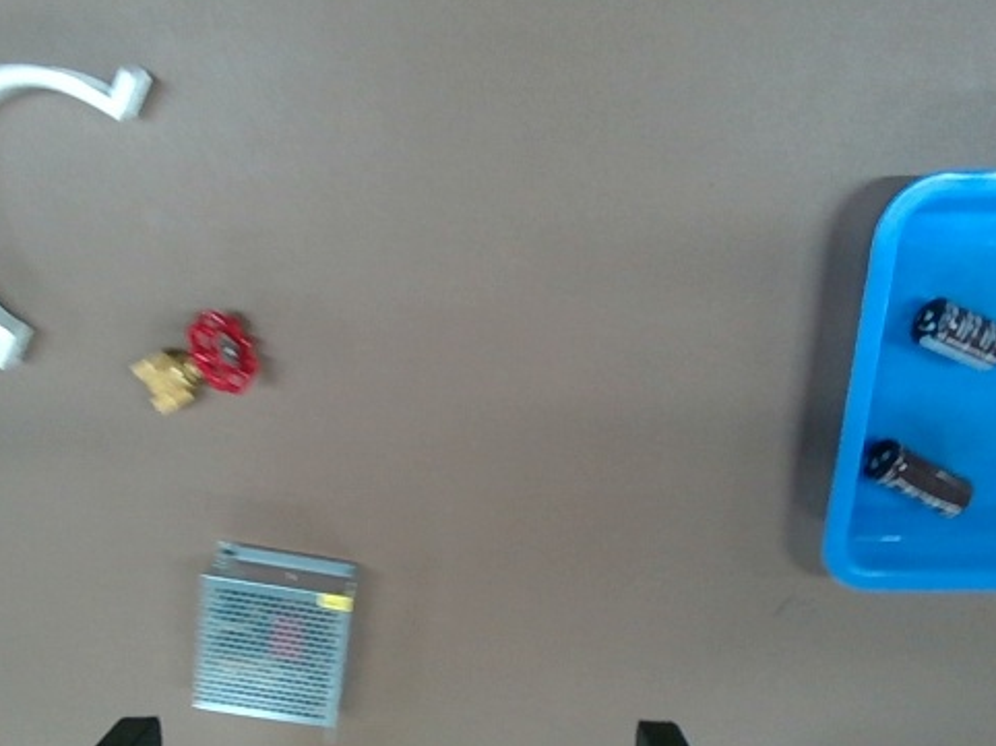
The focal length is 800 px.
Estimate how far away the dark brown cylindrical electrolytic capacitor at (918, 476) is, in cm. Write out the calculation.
Real size ≈ 7.0 cm
Edge pixels: (869, 452), (971, 503)
Size in pixels = sqrt((971 - 869)^2 + (503 - 452)^2) = 114 px
Depth = focal length * real size / size in pixels = 800 * 7.0 / 114 = 49.1 cm
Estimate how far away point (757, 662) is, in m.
0.588
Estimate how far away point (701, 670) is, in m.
0.591
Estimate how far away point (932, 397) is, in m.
0.513
